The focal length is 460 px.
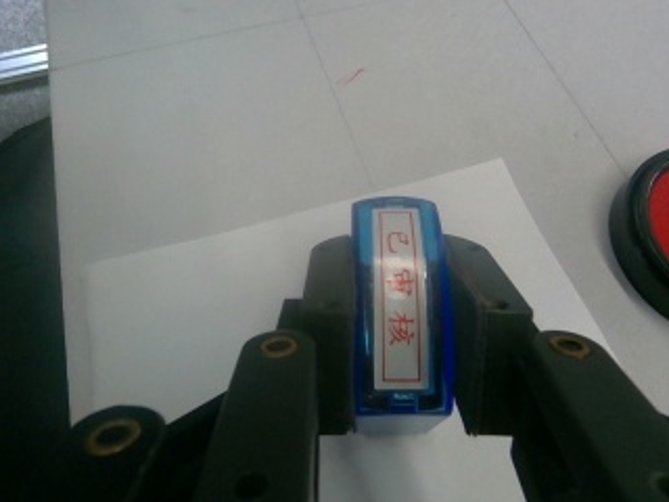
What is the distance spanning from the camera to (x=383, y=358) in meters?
0.078

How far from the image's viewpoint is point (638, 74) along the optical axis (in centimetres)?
18.4

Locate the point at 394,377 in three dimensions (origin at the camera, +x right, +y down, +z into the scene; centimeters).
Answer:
(1.0, 2.2, 7.8)

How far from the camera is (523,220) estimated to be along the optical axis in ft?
0.508

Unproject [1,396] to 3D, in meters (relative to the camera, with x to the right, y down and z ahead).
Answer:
(-0.106, 0.046, 0.147)

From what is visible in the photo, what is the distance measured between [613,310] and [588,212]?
3.6 cm

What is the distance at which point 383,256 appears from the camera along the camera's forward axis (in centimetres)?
8.0

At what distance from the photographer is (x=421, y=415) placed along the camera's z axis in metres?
0.080

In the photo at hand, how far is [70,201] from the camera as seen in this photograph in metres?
0.162

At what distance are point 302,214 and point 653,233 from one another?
114mm

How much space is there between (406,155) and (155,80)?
106mm

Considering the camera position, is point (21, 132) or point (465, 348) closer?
point (465, 348)

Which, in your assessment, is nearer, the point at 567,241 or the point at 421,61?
the point at 567,241

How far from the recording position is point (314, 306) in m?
0.075

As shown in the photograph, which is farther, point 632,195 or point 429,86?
point 429,86

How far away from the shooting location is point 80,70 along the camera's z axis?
0.188 metres

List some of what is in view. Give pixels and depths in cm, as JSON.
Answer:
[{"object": "blue stamp", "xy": [400, 308], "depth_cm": 7.7}, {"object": "white paper sheet", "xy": [216, 304], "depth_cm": 14.4}]

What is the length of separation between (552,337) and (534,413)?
0.012 meters
